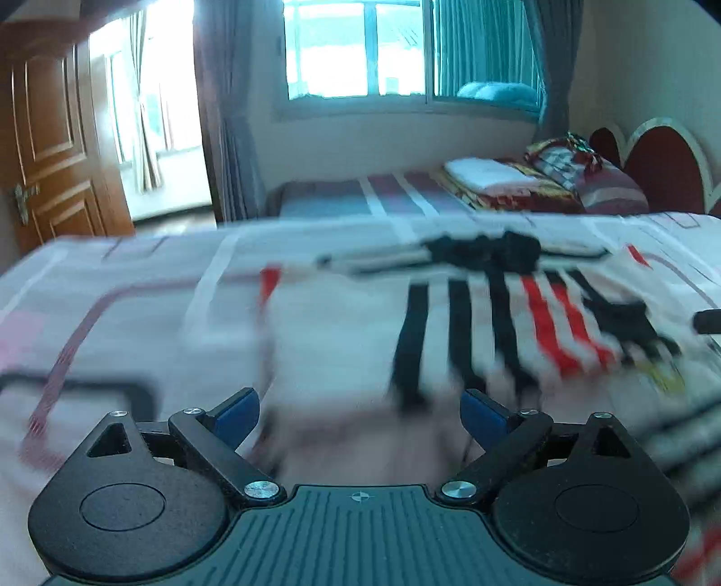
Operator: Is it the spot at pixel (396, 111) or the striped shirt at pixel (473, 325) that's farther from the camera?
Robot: The spot at pixel (396, 111).
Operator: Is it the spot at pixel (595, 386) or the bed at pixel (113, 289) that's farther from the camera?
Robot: The bed at pixel (113, 289).
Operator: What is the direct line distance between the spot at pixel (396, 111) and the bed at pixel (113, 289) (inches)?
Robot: About 69.1 in.
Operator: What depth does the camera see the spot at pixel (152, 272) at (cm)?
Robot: About 32.8 cm.
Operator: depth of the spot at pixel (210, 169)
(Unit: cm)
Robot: About 154.5 cm.
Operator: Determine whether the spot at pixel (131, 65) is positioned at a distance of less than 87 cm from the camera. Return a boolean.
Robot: False
